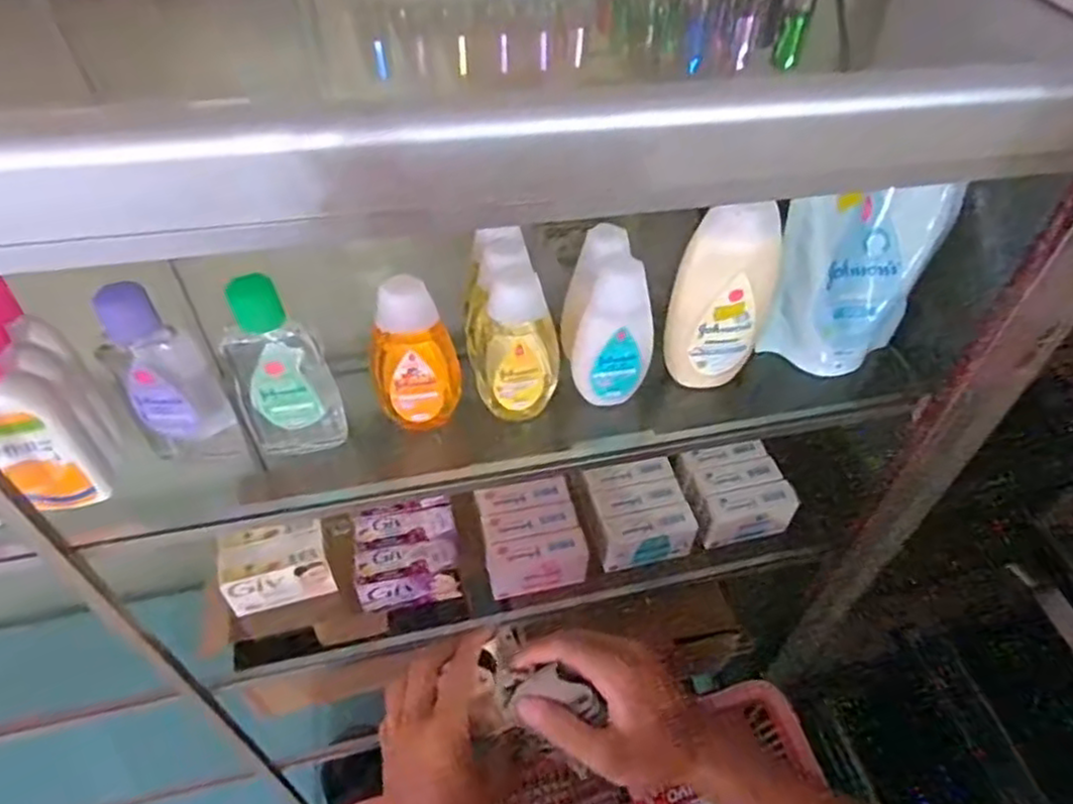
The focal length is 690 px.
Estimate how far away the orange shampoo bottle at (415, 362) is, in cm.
45.3
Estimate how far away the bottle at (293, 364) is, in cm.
43.8
